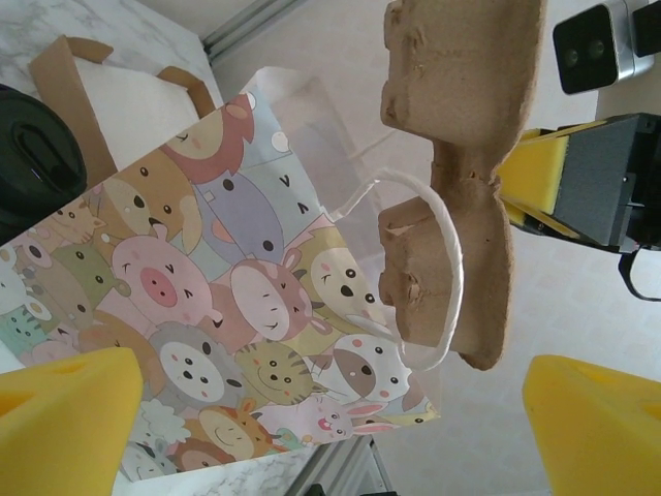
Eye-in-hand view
Tell me which of pixel (378, 339) and pixel (109, 127) sits nearer to the lens.
pixel (378, 339)
How far does pixel (402, 288) lie from the point of view of this shot?
20 centimeters
Looking at this photo, what's the depth of pixel (198, 429)?
28 centimeters
What is the distance between the camera and pixel (319, 37)?
71 centimeters
Give the depth of pixel (222, 290) relative to the camera.
23 centimeters
the depth at pixel (274, 310)?
23 centimeters
